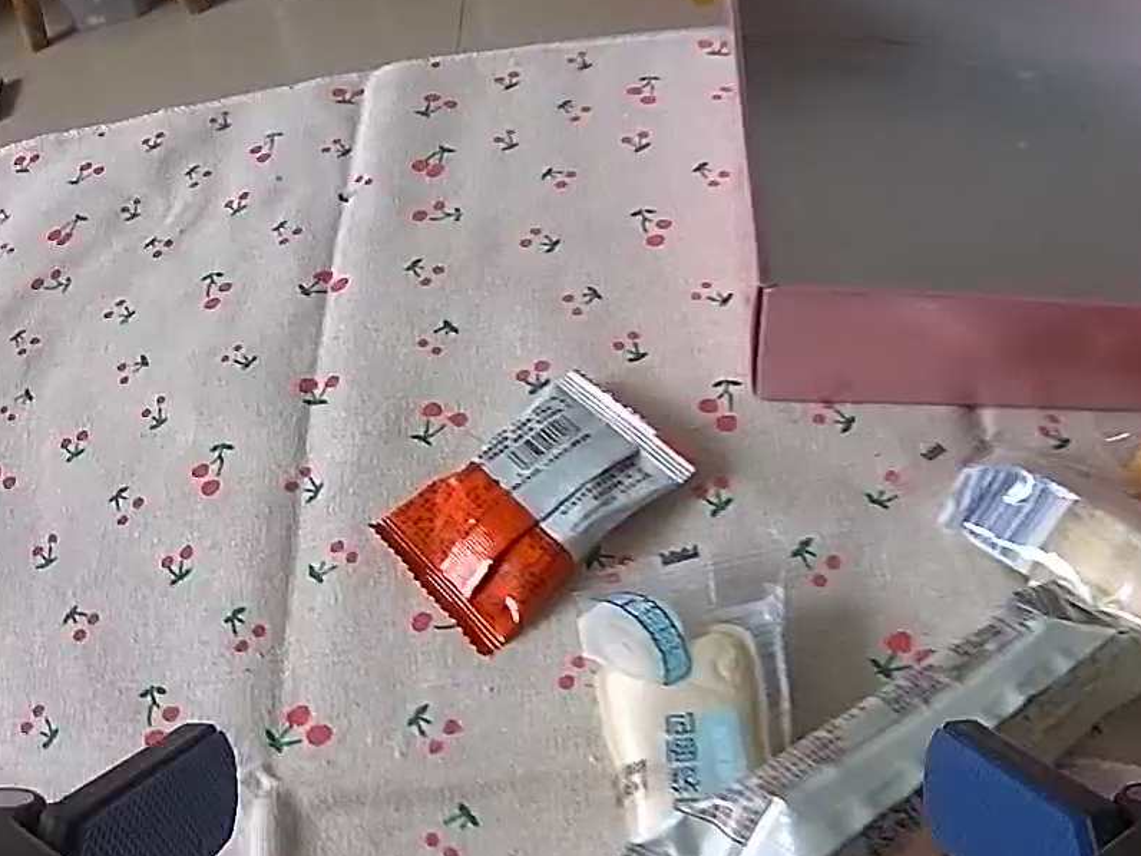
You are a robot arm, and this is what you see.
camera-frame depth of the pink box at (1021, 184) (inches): 13.8
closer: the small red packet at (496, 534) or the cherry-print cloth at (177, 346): small red packet
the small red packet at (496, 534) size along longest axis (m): 0.074
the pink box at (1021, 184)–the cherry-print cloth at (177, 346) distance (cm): 30.0
